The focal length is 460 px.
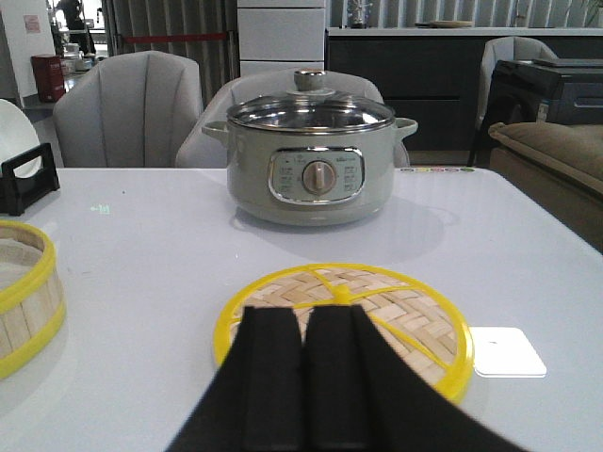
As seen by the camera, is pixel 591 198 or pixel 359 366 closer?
pixel 359 366

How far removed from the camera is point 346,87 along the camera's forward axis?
101.0 centimetres

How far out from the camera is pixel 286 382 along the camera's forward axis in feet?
0.295

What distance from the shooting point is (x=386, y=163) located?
625 mm

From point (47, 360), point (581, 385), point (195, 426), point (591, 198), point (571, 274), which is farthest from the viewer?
point (591, 198)

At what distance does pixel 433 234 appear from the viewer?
61.9 centimetres

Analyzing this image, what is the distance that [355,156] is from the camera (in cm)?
57.5

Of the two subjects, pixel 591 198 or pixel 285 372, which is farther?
pixel 591 198

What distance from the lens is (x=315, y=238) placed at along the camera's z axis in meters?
0.605

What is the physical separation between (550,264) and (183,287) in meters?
0.421

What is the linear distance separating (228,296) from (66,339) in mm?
151

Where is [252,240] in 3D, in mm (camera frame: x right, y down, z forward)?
(-60, 33, 602)

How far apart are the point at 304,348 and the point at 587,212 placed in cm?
130.6

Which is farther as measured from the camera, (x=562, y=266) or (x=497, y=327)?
(x=562, y=266)

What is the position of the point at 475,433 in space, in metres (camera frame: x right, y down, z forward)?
(0.027, 0.033, 0.072)

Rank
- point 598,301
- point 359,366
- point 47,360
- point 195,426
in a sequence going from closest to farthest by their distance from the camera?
point 195,426 < point 359,366 < point 47,360 < point 598,301

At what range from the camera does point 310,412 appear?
0.085 meters

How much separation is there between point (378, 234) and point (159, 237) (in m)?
0.289

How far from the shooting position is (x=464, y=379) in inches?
13.49

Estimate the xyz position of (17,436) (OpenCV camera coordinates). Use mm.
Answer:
(-194, 153, 321)

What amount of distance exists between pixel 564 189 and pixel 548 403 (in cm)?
108.8

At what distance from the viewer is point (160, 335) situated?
0.423 m

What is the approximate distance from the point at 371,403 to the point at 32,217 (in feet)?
2.320
